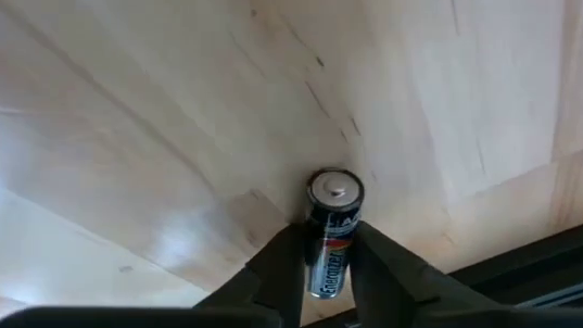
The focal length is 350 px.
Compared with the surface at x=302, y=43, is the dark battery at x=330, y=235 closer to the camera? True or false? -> false
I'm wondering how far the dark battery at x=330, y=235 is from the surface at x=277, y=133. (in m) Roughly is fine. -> 0.03 m
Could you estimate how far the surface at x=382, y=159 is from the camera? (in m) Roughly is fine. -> 0.08 m
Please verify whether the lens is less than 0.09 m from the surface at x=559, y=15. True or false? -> true
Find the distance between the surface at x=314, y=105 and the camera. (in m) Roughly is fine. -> 0.07 m
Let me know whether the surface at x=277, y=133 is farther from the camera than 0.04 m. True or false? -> true
